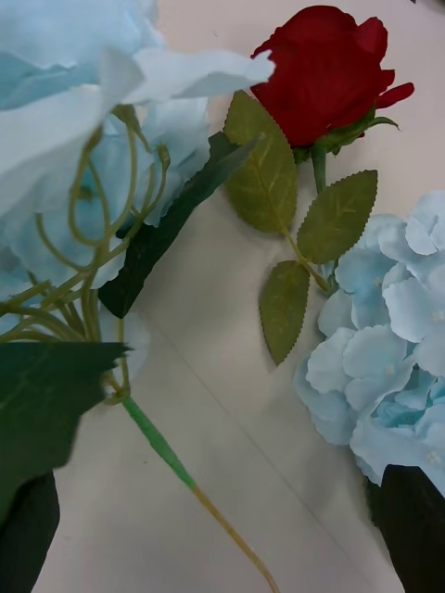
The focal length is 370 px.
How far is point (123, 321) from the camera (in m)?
0.18
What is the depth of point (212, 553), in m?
0.17
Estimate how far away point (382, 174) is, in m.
0.27
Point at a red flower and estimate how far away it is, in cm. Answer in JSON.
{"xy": [324, 69], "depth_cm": 17.2}
